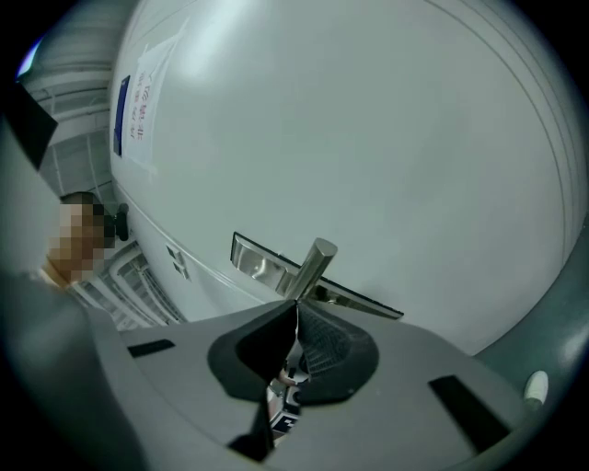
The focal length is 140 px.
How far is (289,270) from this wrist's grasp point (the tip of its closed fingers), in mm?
126

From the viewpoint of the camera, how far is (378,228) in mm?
171

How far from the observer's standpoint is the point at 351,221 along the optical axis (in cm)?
17.9

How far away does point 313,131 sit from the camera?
14.2cm

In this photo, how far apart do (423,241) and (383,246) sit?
0.061 m

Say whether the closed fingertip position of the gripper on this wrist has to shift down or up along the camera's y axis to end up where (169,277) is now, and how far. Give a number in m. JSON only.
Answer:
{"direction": "down", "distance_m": 0.253}

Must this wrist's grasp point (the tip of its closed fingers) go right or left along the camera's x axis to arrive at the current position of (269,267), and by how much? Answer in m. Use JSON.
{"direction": "left", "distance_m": 0.040}

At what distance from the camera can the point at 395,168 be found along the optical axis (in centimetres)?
13.3

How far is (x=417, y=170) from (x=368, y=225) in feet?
0.303

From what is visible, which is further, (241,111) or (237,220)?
(237,220)

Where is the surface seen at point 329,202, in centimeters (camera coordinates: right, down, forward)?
(4.4, -3.9, 17.7)

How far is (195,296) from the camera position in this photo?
660 mm

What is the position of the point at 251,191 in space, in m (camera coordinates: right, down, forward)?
(-0.067, -0.063, 0.202)

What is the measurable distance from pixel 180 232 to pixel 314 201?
0.379 meters

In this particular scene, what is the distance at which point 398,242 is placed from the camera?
17.0 centimetres

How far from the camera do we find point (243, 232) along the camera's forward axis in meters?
0.245

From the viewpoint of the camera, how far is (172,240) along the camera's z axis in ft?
1.254

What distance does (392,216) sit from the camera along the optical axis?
0.158m

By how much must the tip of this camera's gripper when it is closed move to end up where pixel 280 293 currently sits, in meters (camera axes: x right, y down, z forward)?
(-0.023, 0.067, 0.154)

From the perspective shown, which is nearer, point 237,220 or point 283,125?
point 283,125

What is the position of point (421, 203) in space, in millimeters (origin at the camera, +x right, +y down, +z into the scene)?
(158, -37, 139)

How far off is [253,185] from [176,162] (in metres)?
0.206

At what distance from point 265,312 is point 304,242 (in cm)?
14.5

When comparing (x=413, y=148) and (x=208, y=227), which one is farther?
(x=208, y=227)

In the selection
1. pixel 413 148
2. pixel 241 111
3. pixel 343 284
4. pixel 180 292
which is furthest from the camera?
pixel 180 292

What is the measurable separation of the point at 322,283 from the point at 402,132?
0.243m

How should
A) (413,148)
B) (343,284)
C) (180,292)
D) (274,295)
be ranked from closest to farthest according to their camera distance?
(413,148) < (343,284) < (274,295) < (180,292)
